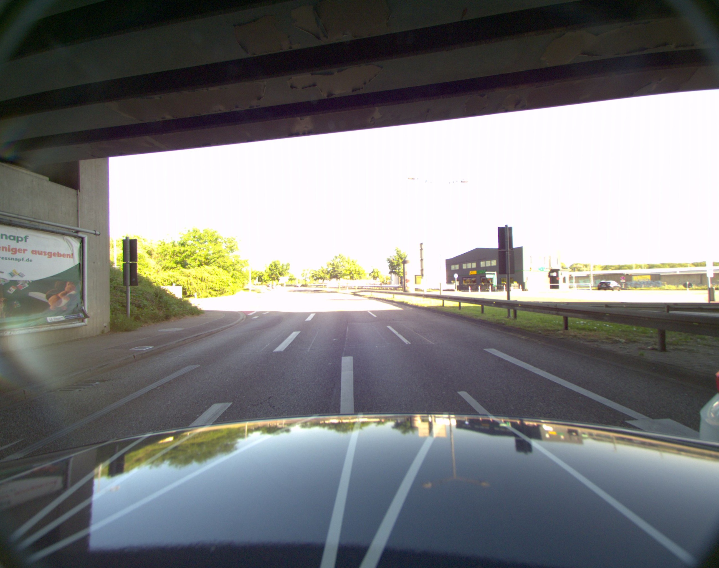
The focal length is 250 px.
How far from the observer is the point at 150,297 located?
1325 cm

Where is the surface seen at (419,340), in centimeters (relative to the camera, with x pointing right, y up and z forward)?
(174, -159, 749)

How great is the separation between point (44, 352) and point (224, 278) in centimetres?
4262

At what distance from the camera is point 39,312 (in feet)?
21.5

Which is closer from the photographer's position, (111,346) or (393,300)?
(111,346)

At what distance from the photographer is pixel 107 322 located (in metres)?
8.43

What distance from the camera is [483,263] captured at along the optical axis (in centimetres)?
4830

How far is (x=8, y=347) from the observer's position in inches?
237

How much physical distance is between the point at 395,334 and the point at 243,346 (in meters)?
4.82

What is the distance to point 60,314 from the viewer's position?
6.94m

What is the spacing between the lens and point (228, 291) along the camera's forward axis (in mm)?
47034

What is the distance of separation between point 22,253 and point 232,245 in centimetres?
5393

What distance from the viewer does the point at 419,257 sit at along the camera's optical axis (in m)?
24.1

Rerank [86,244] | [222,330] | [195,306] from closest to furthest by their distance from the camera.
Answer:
[86,244] < [222,330] < [195,306]

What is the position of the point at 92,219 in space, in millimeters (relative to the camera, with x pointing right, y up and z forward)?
(-8466, 2122, 7969)

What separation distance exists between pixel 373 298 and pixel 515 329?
77.3 feet

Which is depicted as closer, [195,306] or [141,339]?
[141,339]

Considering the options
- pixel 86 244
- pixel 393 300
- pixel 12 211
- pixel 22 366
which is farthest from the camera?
pixel 393 300

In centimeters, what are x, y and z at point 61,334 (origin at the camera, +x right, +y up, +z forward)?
(-835, -133, 705)

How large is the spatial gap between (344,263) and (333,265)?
9.34ft

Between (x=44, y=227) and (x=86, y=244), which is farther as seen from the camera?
(x=86, y=244)

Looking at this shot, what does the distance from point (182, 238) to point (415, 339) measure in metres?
58.8

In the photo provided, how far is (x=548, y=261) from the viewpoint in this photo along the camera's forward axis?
43932mm
